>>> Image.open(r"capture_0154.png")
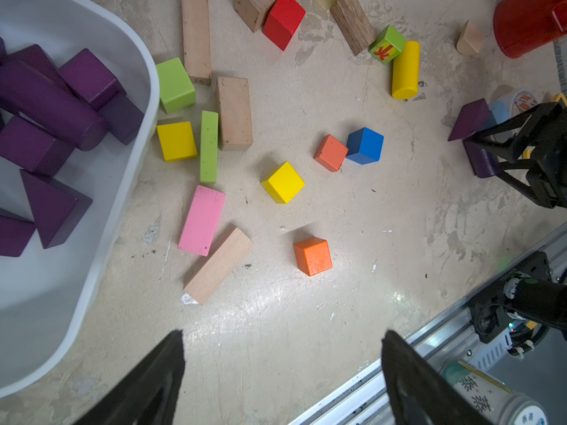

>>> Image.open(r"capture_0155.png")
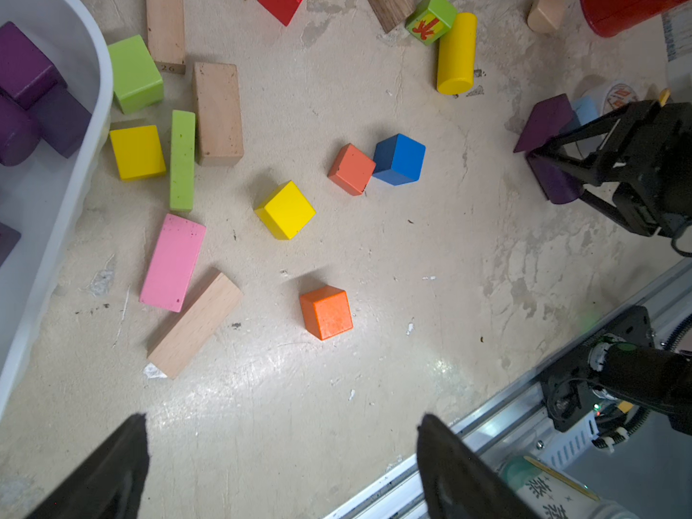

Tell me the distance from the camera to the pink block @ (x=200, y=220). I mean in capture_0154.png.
22.6 centimetres.
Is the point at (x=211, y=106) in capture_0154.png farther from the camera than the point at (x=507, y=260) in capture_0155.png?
No.
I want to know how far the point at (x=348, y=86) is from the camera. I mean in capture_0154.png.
28.9 centimetres.
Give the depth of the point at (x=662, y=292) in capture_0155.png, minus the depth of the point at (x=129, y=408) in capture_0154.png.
45.3 centimetres.
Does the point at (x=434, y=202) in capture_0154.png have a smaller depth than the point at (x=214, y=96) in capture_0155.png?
No.
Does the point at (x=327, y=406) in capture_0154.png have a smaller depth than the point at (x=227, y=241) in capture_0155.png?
No.
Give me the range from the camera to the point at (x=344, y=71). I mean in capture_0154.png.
28.6 centimetres.
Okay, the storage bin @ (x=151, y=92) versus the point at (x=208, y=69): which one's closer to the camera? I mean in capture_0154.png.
The storage bin @ (x=151, y=92).
